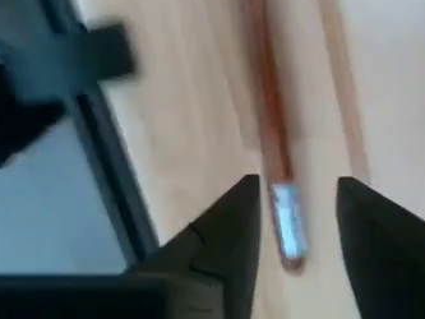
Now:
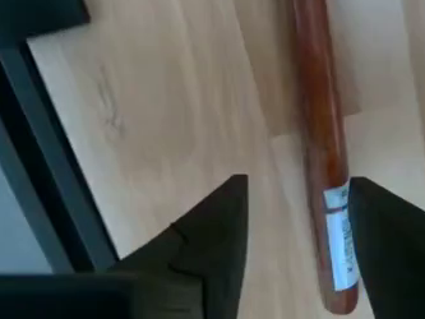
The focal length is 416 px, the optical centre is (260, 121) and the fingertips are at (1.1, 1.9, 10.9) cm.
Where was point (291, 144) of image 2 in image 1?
[257, 151]
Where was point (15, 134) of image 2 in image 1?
[97, 144]
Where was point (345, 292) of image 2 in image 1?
[296, 259]
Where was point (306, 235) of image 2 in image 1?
[270, 216]
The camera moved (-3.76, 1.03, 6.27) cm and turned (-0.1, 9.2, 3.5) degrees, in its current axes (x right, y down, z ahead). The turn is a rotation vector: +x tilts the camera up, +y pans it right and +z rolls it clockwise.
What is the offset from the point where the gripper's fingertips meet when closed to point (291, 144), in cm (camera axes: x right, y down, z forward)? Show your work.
Same point in image 1: (257, 151)
Lens distortion: small
Without the rotation = (257, 151) rotated by (0.1, -9.2, -3.5) degrees = (191, 153)
Disparity in x = 191 - 291 = -100 px
Pixels from centre = 191 - 260 = -69 px
Depth = (focal length * move right - pixels from centre * move ahead) / disparity = (416 * (-3.76) - (-69) * 6.27) / (-100) = (-1564.16 - (-432.63)) / (-100) = -1131.53 / (-100) = 11.3 cm
Right of the camera = (x - centre x) * depth / focal length = (291 - 260) * 11.3 / 416 = 0.8 cm
Down from the camera = (y - centre y) * depth / focal length = (144 - 121) * 11.3 / 416 = 0.6 cm
From the fingertips = (right, down, depth) - fingertips = (0.8, 0.6, 11.3) - (1.1, 1.9, 10.9) = (-0.3, -1.3, 0.4) cm
Would closing now pinch that exact spot? maybe
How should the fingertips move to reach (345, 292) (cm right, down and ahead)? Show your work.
Same point in image 1: (296, 259)
Lens distortion: small
Without the rotation = (296, 259) rotated by (0.1, -9.2, -3.5) degrees = (237, 257)
Disparity in x = 237 - 345 = -108 px
Pixels from centre = 237 - 260 = -23 px
Depth = (focal length * move right - pixels from centre * move ahead) / disparity = (416 * (-3.76) - (-23) * 6.27) / (-108) = (-1564.16 - (-144.21)) / (-108) = -1419.95 / (-108) = 13.1 cm
Right of the camera = (x - centre x) * depth / focal length = (345 - 260) * 13.1 / 416 = 2.7 cm
Down from the camera = (y - centre y) * depth / focal length = (292 - 121) * 13.1 / 416 = 5.4 cm
From the fingertips = (right, down, depth) - fingertips = (2.7, 5.4, 13.1) - (1.1, 1.9, 10.9) = (1.6, 3.5, 2.2) cm
Would closing now pinch that exact spot? no
